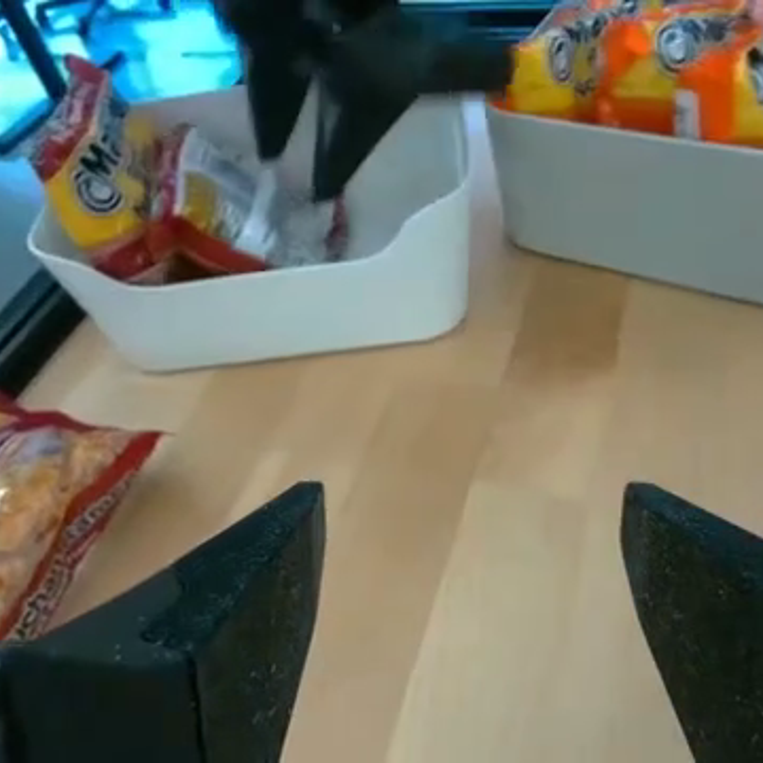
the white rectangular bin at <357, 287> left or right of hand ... left
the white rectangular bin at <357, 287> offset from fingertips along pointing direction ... 0.20 m
